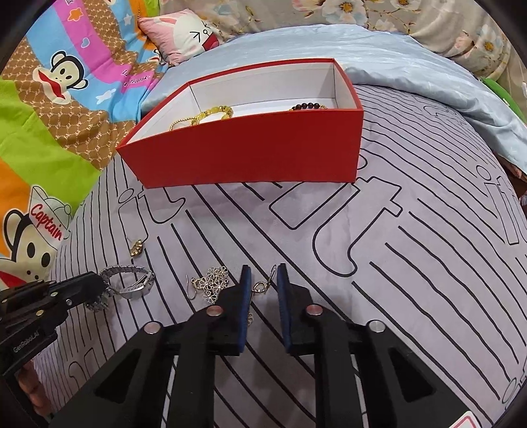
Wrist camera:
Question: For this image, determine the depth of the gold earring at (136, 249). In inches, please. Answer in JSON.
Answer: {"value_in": 6.4}

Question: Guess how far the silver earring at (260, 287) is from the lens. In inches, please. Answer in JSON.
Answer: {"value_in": 5.1}

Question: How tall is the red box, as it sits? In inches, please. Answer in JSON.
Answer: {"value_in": 2.6}

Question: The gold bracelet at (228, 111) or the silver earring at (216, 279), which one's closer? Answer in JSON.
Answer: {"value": "silver earring"}

